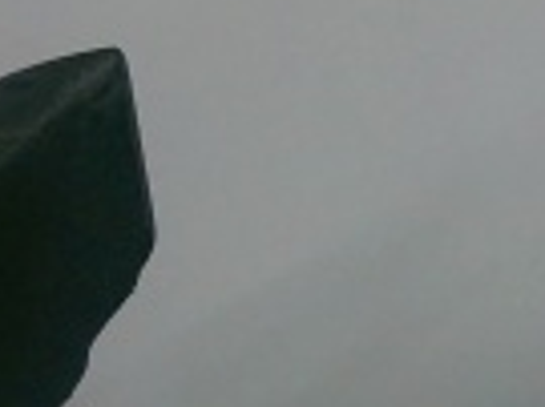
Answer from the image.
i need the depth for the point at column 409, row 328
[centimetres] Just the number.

16.7

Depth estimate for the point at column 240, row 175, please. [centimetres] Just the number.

20.5

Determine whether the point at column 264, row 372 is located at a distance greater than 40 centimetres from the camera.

No.

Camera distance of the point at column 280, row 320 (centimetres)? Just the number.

17.8

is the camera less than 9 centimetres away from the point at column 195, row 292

No.

